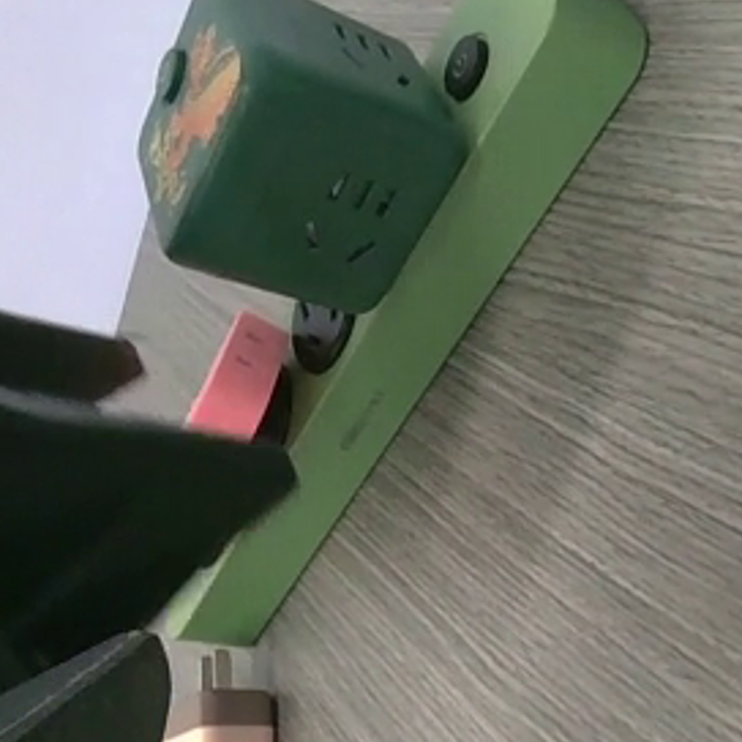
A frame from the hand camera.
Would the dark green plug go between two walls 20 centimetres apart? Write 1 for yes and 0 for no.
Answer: 1
